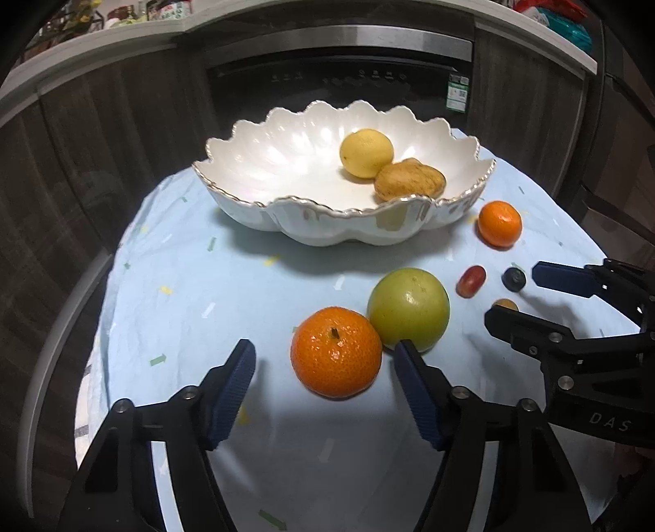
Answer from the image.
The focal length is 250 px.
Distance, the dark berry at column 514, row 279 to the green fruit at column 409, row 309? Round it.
11 cm or so.

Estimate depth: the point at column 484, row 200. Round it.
It's roughly 24 cm from the lens.

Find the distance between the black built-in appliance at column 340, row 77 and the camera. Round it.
Roughly 40 cm.

